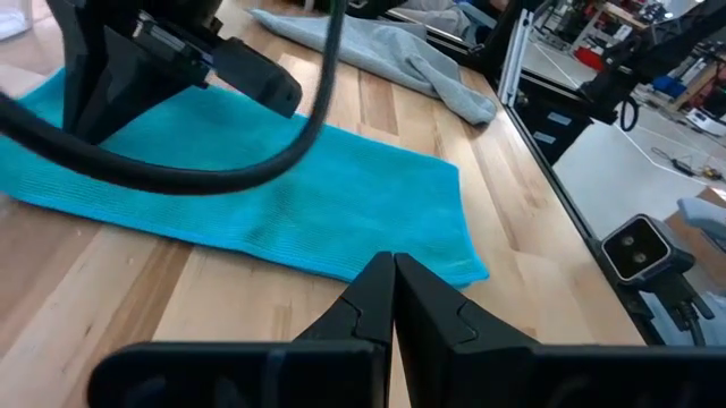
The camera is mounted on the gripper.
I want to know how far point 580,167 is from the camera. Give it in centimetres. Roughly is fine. 282
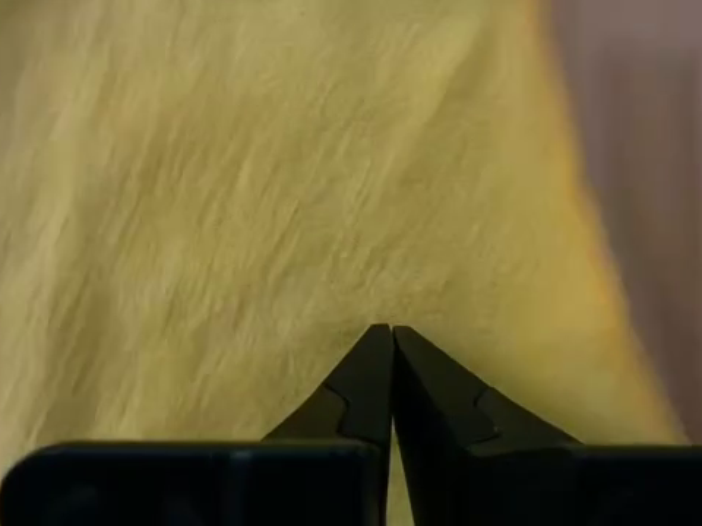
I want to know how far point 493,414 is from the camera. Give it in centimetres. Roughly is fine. 6
